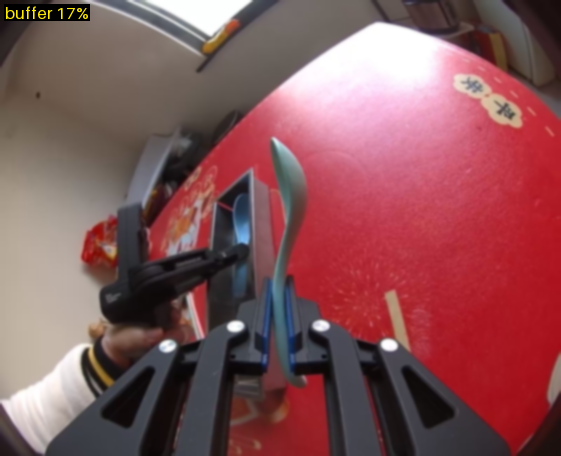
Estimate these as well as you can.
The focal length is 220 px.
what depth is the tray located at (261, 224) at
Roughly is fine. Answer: 261 mm.
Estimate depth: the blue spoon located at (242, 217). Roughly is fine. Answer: 299 mm.
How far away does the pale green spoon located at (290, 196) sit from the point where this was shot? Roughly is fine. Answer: 109 mm.
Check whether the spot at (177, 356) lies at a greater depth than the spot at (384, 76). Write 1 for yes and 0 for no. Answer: 0
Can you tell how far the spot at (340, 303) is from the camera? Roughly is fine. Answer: 182 mm.
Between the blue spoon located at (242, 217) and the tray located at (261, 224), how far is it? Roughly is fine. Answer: 50 mm.
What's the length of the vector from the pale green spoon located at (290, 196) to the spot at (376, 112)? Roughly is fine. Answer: 215 mm.
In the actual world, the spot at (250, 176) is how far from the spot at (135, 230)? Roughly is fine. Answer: 168 mm.
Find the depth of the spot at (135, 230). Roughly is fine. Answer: 181 mm.
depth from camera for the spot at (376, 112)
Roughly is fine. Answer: 224 mm.
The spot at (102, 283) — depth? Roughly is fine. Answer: 790 mm.
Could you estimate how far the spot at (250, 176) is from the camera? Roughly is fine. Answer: 291 mm.
